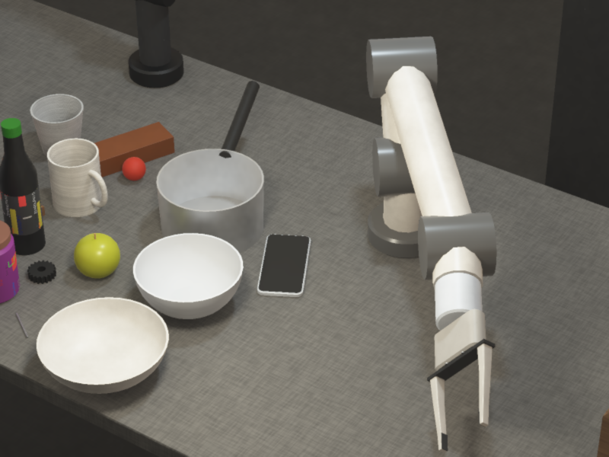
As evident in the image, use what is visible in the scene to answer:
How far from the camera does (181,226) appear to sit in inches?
103.85

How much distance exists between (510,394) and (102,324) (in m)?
0.61

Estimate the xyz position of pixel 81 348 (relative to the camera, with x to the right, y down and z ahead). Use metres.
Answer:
(-0.329, 0.176, 2.487)

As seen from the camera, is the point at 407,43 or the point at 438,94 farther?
the point at 438,94

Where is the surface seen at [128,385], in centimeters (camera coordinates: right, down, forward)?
(-24.8, 22.0, 237.5)

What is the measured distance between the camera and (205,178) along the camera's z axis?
2767 millimetres

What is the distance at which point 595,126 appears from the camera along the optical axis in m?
3.77

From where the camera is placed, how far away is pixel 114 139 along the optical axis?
2.87 meters

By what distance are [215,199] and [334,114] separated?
325 mm

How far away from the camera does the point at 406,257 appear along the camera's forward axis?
8.714 feet

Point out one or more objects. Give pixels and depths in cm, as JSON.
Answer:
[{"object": "gear", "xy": [42, 272], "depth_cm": 261.8}, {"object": "bowl", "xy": [103, 344], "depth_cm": 249.5}]

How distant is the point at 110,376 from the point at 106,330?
0.297 ft

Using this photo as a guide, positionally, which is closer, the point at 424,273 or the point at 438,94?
the point at 424,273

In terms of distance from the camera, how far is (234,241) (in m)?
2.65

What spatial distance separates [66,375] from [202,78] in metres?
0.83

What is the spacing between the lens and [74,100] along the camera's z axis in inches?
113.48

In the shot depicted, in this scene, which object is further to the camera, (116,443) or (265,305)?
(116,443)

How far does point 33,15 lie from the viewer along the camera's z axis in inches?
128.53
